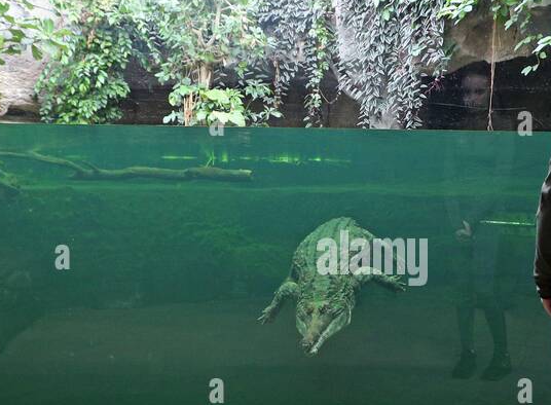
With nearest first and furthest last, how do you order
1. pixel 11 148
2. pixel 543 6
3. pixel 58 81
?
pixel 11 148 → pixel 543 6 → pixel 58 81

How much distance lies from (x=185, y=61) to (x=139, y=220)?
9.04 feet

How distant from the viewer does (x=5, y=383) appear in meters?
3.91

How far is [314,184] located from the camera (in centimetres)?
412

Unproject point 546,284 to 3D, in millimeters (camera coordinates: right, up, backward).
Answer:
(638, -189, -1450)

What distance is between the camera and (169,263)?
162 inches

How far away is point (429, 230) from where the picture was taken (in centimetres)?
371

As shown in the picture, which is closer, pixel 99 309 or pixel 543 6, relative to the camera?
pixel 99 309

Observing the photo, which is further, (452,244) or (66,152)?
(66,152)

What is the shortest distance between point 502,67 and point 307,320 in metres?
3.39

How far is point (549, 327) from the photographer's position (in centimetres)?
338

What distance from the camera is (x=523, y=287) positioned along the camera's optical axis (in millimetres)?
3498

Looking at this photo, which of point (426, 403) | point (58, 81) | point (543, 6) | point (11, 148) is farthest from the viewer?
point (58, 81)

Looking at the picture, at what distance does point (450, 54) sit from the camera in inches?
233

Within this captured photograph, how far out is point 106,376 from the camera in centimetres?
391

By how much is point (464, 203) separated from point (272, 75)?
3828 mm

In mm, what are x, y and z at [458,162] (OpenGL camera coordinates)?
(1066, 223, -3720)

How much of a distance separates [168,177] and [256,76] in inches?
114

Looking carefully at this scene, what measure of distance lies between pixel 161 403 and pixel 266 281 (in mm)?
975

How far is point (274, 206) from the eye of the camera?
4059 mm

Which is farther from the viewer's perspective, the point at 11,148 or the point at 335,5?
the point at 335,5

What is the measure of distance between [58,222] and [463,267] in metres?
2.38

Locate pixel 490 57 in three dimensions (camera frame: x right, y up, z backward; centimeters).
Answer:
(191, 126, -576)
